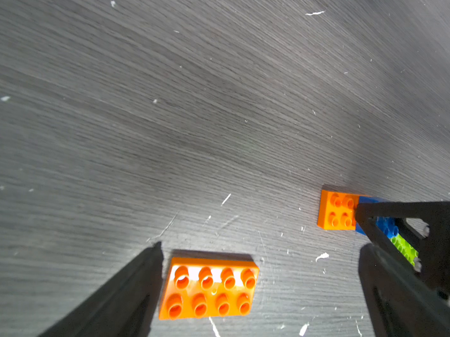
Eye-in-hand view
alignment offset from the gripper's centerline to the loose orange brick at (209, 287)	Left by 3.1 centimetres / down by 5.7 centimetres.
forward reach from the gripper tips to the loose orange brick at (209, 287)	2.2 centimetres.
